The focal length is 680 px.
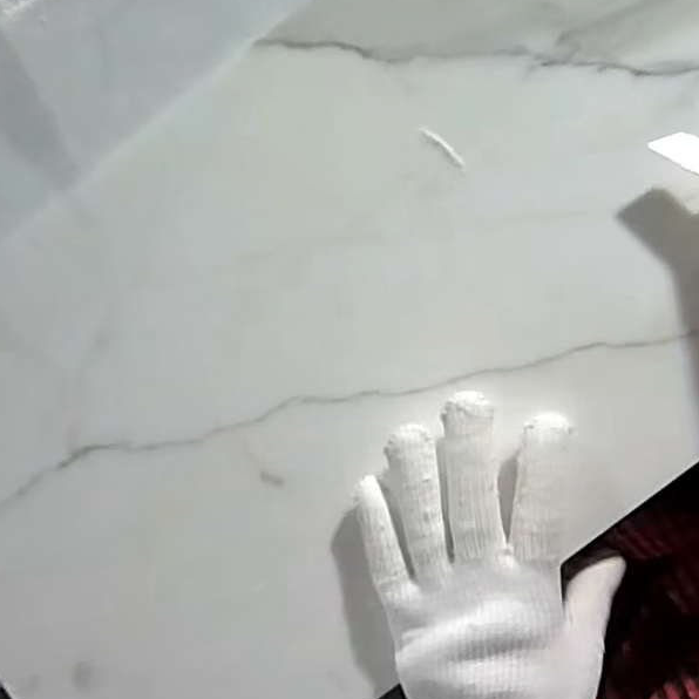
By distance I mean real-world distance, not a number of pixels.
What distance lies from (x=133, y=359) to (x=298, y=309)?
3.55 inches

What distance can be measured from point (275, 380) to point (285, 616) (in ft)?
0.392

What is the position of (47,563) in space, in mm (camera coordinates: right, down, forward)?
(-149, 109, 403)

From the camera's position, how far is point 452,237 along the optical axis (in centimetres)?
33.8

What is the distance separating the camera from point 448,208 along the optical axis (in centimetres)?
33.7

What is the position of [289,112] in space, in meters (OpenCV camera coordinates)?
(-0.028, -0.122, 0.354)

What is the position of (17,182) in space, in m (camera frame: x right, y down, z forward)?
(-0.172, -0.092, 0.407)

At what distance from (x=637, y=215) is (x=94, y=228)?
28.3cm

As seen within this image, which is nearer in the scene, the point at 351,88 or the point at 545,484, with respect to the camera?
the point at 545,484

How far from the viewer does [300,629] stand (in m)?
0.367

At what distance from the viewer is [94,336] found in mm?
391

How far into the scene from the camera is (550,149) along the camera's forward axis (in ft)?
1.042

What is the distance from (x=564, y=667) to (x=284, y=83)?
30.9cm

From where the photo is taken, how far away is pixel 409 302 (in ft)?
1.138

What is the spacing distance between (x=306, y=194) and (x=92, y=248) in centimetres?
12.0

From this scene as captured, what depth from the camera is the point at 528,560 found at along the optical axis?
0.980 ft

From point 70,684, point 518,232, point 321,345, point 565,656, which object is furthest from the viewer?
point 70,684

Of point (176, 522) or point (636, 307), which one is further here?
point (176, 522)

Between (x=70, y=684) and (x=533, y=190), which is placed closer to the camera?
(x=533, y=190)

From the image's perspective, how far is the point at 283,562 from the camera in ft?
1.203

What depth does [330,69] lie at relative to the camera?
13.60 inches

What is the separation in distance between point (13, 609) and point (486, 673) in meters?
0.254

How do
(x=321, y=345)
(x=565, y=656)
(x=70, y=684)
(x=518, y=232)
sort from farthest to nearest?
(x=70, y=684)
(x=321, y=345)
(x=518, y=232)
(x=565, y=656)
